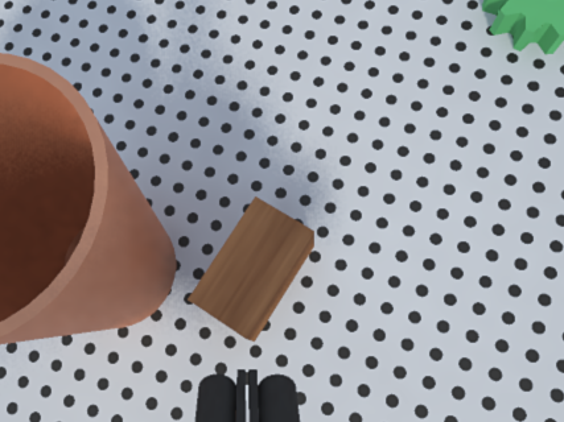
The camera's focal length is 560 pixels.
Q: Verify: the block at pixel (254, 269) has smaller depth from the camera than the gear at pixel (540, 12). (Y/N)
A: Y
Q: What's the z-distance of the spot at pixel (172, 19) from the camera? Answer in centimetres.
A: I'd estimate 25.9 centimetres.
Q: What's the depth to the spot at pixel (325, 156)? Answer in centimetres.
A: I'd say 23.7 centimetres.
